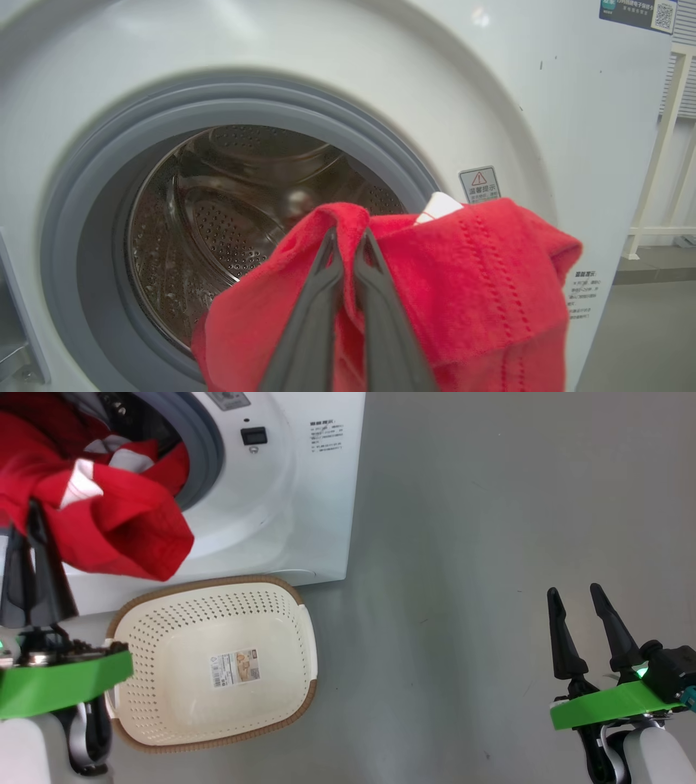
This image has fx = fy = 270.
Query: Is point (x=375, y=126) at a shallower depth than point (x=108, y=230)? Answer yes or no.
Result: Yes.
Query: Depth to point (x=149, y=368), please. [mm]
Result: 233 millimetres.
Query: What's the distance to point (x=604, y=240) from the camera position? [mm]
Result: 187 millimetres.
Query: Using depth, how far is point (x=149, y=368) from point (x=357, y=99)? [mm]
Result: 298 millimetres.
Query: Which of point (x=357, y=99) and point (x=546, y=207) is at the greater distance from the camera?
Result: Point (x=546, y=207).
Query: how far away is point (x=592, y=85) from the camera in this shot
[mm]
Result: 165 millimetres.
